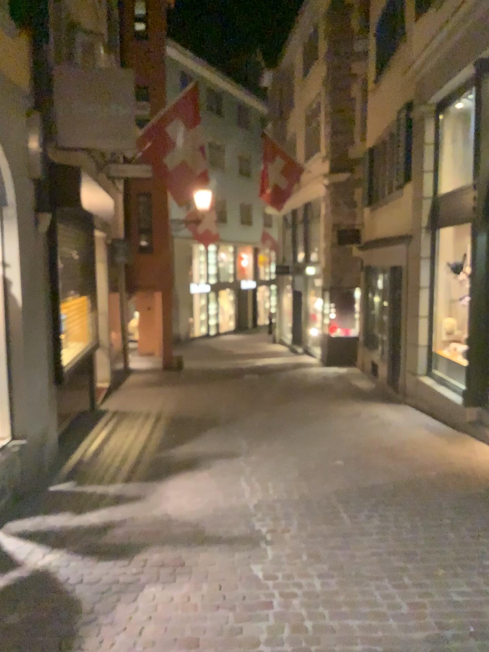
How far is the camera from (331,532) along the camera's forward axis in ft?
12.7

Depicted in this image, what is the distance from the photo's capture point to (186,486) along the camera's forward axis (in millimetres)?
4801

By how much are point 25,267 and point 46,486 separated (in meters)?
1.90

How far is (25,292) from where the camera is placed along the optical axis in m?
4.82

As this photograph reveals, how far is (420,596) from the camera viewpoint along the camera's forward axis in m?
3.03

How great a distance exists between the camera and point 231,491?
470 cm

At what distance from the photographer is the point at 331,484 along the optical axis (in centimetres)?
488

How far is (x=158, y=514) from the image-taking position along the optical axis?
418 centimetres

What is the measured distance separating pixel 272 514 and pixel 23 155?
12.2 ft

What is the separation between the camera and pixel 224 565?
3369mm

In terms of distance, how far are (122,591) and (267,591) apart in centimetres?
81

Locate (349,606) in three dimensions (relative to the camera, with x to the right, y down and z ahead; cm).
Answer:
(56, 153, 292)

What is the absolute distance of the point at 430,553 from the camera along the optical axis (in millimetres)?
3541

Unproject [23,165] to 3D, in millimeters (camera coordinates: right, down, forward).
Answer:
(-1939, -1347, 4836)

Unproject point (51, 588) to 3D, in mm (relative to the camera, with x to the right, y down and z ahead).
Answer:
(-1082, 1515, 3092)
